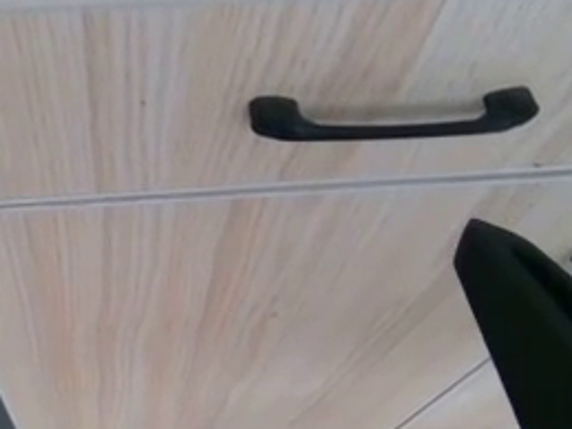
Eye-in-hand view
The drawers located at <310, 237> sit 43.3 cm from the camera.
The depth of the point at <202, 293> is 47.1 cm.
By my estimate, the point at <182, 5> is 25.6 cm from the camera.
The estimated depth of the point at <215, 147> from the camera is 33.6 cm.
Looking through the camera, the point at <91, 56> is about 26.4 cm away.
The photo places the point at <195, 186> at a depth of 35.9 cm.
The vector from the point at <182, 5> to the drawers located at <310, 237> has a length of 20.3 cm.
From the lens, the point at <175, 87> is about 29.3 cm away.
